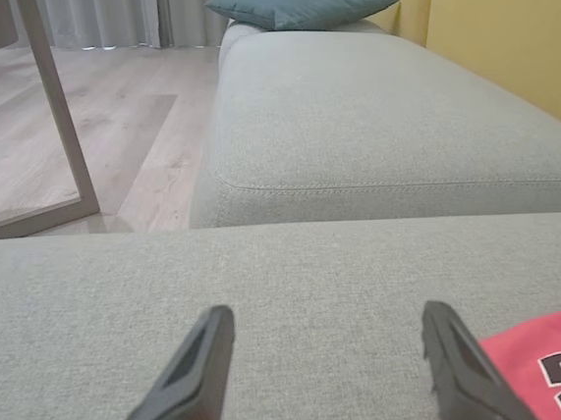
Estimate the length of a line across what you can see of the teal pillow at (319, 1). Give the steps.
True span ≈ 64.1 cm
Opposite edges: (208, 1), (397, 1)
Apparent span = 397 - 208 = 189 px
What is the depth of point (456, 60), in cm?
123.6
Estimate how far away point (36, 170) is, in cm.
140.9
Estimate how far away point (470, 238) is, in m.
0.356
